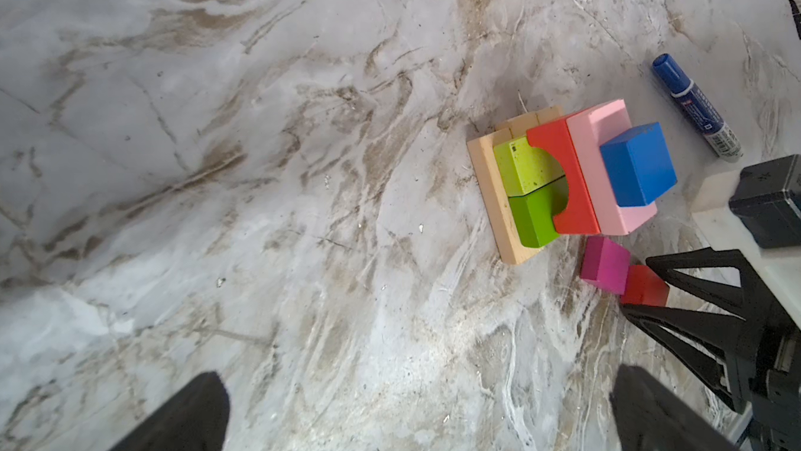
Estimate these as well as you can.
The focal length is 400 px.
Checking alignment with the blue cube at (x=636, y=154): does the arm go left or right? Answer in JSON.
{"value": "right"}
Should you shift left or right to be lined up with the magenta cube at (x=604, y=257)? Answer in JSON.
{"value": "right"}
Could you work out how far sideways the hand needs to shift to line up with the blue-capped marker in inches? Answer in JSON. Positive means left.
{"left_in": -9.1}
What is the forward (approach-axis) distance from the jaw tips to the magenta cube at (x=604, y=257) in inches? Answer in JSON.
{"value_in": 6.3}
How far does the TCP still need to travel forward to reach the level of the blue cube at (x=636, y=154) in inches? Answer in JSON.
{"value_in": 4.1}
